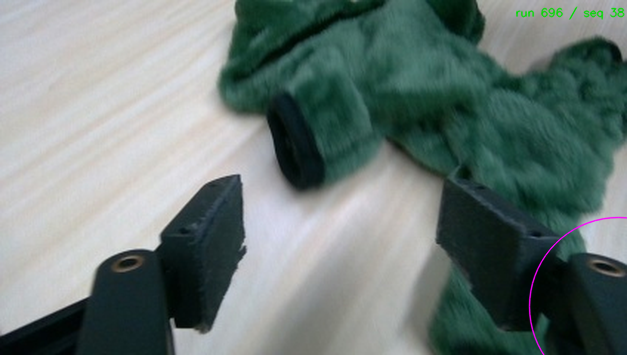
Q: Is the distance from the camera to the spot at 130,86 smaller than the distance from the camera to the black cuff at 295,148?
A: no
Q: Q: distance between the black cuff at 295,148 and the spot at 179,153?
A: 78mm
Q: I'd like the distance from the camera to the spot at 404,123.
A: 168mm
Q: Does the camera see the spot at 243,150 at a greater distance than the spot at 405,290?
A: yes
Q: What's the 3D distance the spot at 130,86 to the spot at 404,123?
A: 179mm
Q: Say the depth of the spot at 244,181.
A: 177mm
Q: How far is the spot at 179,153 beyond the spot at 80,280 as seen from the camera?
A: 40mm
